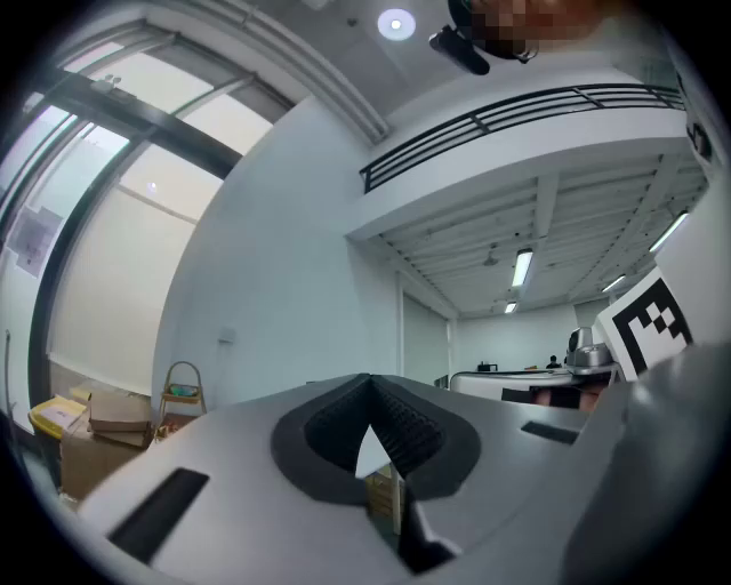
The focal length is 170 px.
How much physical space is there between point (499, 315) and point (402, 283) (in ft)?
14.149

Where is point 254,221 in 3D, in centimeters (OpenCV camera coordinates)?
(-80.0, -48.5, 103.8)

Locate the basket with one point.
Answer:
(181, 393)

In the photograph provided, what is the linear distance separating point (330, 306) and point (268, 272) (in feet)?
1.936

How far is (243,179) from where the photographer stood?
0.985m

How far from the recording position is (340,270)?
166.1 cm

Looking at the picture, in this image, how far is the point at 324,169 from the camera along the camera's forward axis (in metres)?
1.728

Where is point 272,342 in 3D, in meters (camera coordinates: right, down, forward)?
(-0.623, 0.342, 1.016)

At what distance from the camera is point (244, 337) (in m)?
0.887

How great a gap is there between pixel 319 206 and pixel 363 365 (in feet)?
5.412

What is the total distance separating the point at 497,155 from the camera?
0.904 metres

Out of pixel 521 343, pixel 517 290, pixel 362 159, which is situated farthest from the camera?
pixel 521 343

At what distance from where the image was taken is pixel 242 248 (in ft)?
3.149

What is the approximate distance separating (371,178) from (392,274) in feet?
4.666

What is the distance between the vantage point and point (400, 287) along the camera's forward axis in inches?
100.49

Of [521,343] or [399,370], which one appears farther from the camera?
[521,343]

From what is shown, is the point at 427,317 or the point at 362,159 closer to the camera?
the point at 362,159

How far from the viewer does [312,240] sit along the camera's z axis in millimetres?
1437
